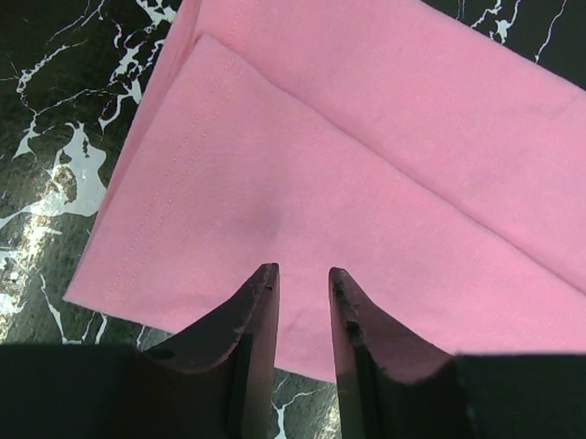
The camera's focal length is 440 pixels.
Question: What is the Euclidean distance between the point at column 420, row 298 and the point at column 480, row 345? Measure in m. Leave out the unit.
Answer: 0.05

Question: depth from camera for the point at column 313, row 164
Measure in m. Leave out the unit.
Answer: 0.21

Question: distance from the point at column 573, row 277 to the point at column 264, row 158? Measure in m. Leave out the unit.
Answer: 0.21

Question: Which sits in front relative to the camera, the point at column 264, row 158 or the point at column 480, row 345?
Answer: point at column 264, row 158

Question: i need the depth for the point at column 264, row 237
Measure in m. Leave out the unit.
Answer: 0.21

